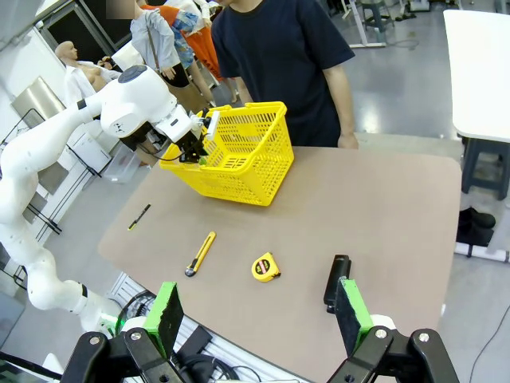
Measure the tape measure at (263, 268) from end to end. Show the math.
True span ≈ 5.8 cm
Opposite edges: (252, 274), (275, 263)
Span in the image = √((275 − 252)² + (274 − 263)²) = 25 px
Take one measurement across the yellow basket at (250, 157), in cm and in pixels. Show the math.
True span ≈ 28.3 cm
Opposite edges: (226, 106), (226, 199)
Span in the image = 199 − 106 = 93 px
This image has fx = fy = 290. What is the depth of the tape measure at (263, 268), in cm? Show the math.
Distance = focal length × true span ÷ span in the image = 290 × 5.8 ÷ 25 = 67.3 cm
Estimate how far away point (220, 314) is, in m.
0.65
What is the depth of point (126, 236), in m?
1.02
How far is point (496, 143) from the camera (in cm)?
107.1
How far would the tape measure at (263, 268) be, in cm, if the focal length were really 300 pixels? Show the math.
Distance = focal length × true span ÷ span in the image = 300 × 5.8 ÷ 25 = 69.6 cm
